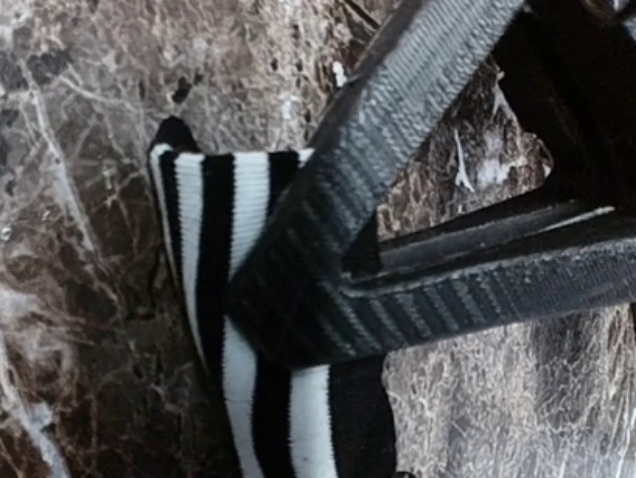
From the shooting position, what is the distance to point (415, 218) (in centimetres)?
13.6

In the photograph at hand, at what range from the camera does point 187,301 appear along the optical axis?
79 mm

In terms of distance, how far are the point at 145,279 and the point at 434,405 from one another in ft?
0.29

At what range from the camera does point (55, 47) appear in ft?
0.27

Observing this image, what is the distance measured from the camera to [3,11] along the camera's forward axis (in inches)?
3.03

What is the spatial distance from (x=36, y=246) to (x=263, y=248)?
1.70 inches

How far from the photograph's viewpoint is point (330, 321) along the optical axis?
0.230ft

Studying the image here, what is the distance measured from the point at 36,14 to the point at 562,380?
0.667 feet

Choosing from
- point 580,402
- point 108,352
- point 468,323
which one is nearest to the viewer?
point 468,323

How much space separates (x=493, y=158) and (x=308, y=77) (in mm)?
69

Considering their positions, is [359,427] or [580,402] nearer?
[359,427]

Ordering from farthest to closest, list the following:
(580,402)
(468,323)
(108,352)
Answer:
(580,402)
(108,352)
(468,323)

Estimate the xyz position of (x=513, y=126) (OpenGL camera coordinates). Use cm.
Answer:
(6.4, 3.6, -16.2)

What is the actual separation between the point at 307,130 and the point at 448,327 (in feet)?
0.20

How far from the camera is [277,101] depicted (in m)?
0.11

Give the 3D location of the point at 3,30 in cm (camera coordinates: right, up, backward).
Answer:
(-5.4, 3.8, -7.7)

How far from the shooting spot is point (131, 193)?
0.303 ft

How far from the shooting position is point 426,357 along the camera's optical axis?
0.14 m

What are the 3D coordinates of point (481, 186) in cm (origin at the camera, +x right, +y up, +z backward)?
(4.8, 1.6, -15.2)

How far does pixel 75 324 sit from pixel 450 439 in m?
0.11

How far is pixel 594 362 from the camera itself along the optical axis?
0.674ft

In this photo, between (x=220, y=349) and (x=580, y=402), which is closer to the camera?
(x=220, y=349)

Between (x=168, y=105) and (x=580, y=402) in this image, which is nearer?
(x=168, y=105)
